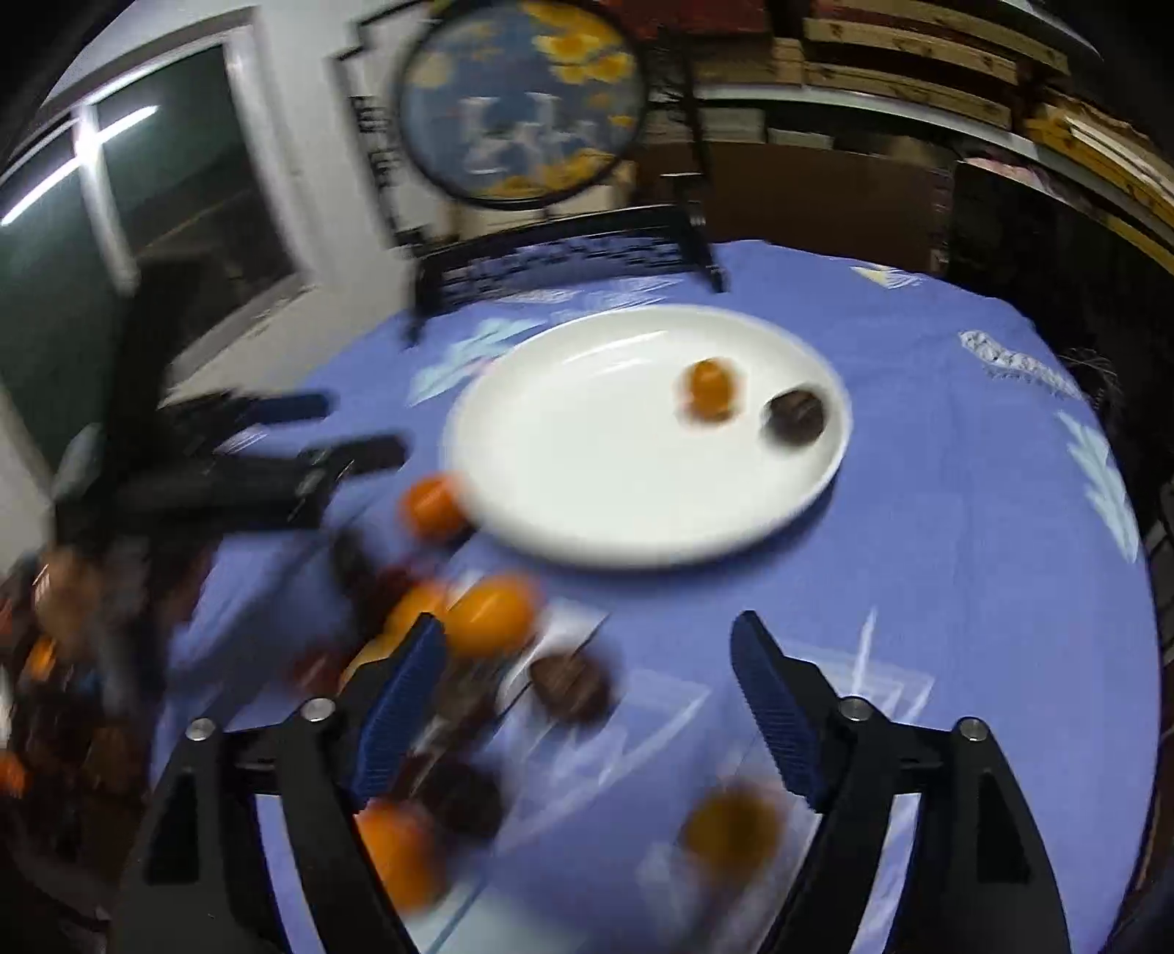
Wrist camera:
[request] would the orange located at column 491, row 621 travel farther from the camera or closer to it on its way to the white plate located at column 572, row 452?
[reply] farther
[request] Is the orange located at column 491, row 621 too wide to be grasped by fingers that can open only to 0.02 m? (yes/no)
[reply] yes
[request] Relative to the photo, should the orange located at column 491, row 621 be pushed down or up so it arrives at the white plate located at column 572, row 452?
[reply] up
